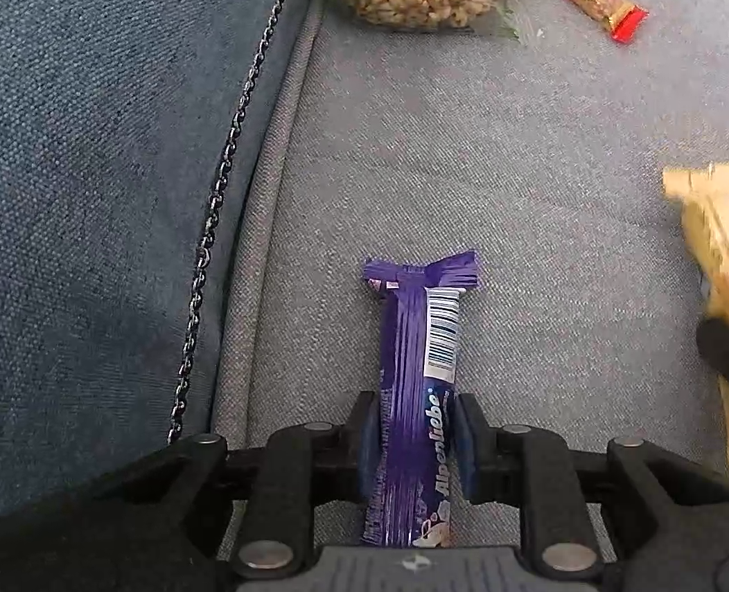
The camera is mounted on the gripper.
How far is the point at (x=314, y=21) from where the picture was taken? Answer in a sentence.
The point at (x=314, y=21) sits about 8.2 inches away.
What is the depth value of the point at (x=203, y=365)? Tell me briefly.
6.2 inches or so.
For this image, determine the depth of the point at (x=150, y=203). Tell me briefly.
About 4.2 inches from the camera.
Is the camera more than 6 inches away from the point at (x=136, y=12)?
nope
How far away does the point at (x=362, y=298) sit from the point where this was shot? Tell me briefly.
7.3 inches.
Is the point at (x=201, y=125) or is the point at (x=333, y=41) the farther one from the camera? Tell me briefly.
the point at (x=333, y=41)
